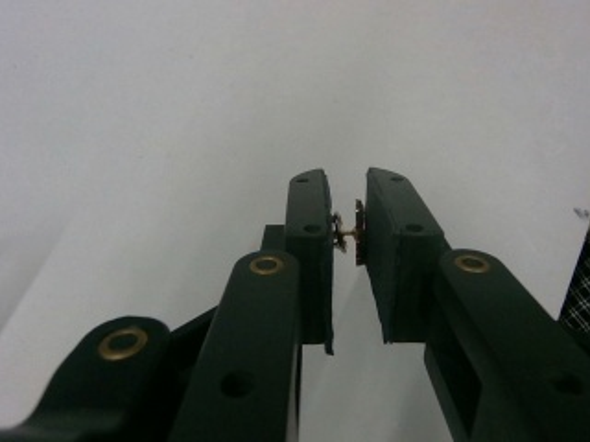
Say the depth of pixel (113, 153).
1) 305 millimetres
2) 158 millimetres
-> 2) 158 millimetres
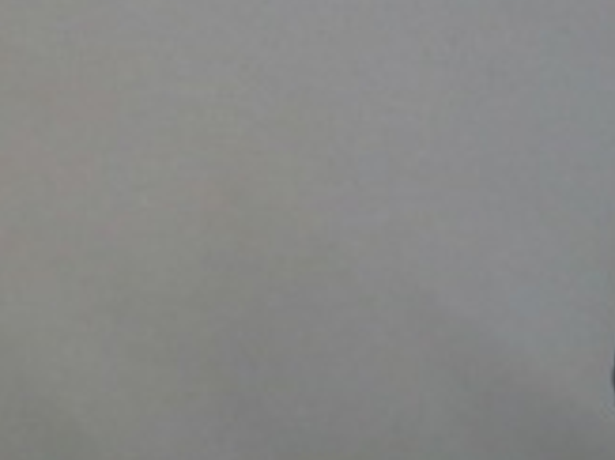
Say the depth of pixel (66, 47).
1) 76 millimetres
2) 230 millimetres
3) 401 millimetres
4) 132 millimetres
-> 2) 230 millimetres
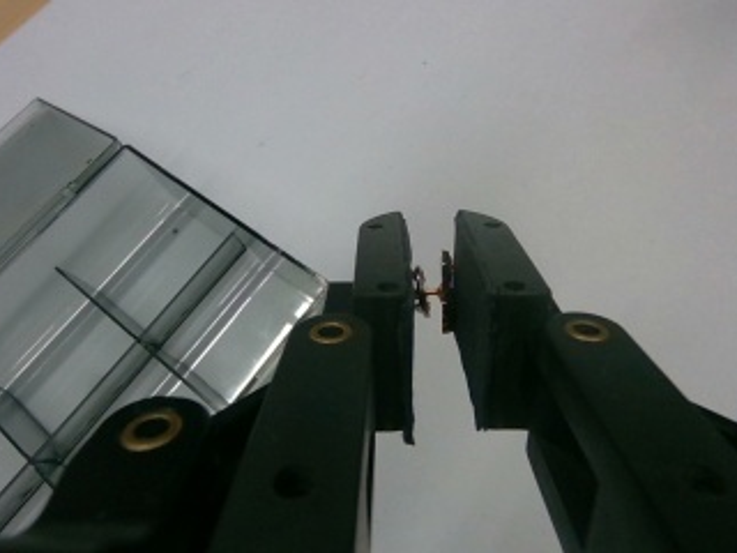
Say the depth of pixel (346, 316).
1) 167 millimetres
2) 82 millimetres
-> 2) 82 millimetres
